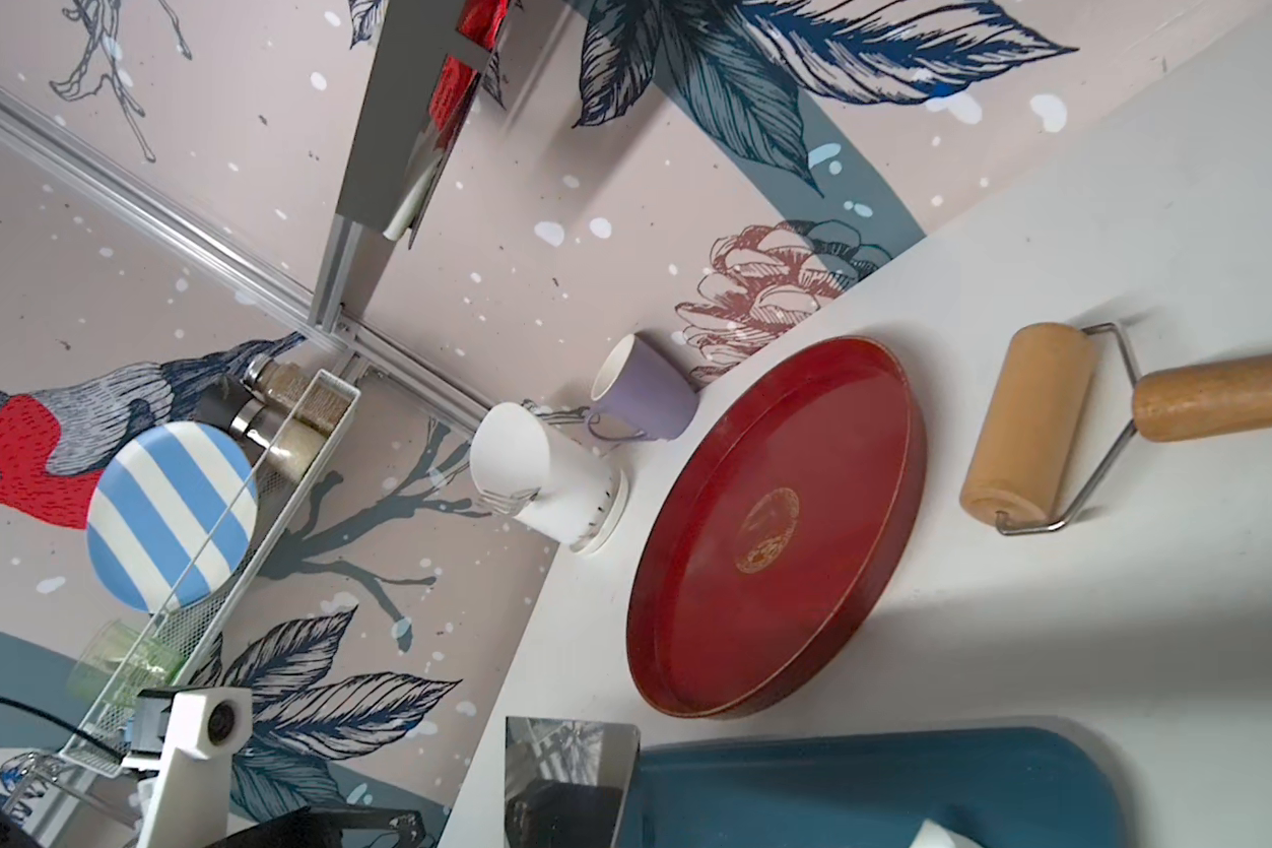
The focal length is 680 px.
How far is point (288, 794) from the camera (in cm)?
80.4
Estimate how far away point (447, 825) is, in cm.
80.3
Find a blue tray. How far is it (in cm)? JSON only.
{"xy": [753, 807], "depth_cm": 39.8}
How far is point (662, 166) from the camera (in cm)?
61.7
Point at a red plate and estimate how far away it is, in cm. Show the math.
Pixel: (781, 532)
Edges: (677, 716), (884, 349)
Size in pixels = sqrt((884 - 677)^2 + (716 - 349)^2) = 421 px
Actual size ≈ 29.3 cm
Distance from the camera = focal length * actual size / size in pixels = 680 * 29.3 / 421 = 47.3 cm
